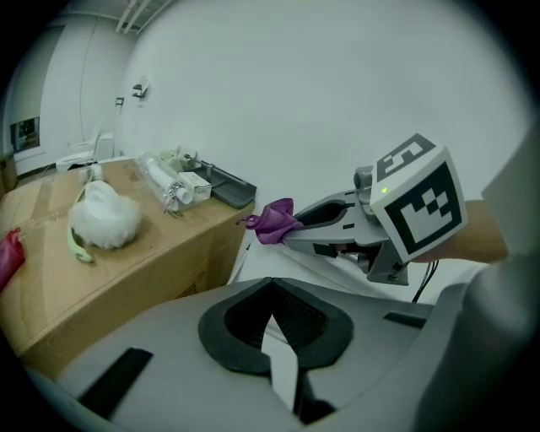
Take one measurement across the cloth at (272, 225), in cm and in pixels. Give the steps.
Actual size ≈ 4.9 cm
Opposite edges: (263, 209), (281, 240)
Apparent size = √((281 - 263)² + (240 - 209)²) = 36 px
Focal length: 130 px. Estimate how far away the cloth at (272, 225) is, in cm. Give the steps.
Distance from the camera = focal length · actual size / apparent size = 130 · 4.9 / 36 = 17.7 cm
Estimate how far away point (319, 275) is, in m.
0.213
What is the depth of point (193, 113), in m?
0.434
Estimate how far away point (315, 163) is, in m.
0.347
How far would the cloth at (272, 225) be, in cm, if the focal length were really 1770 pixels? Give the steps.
Distance from the camera = focal length · actual size / apparent size = 1770 · 4.9 / 36 = 240.9 cm
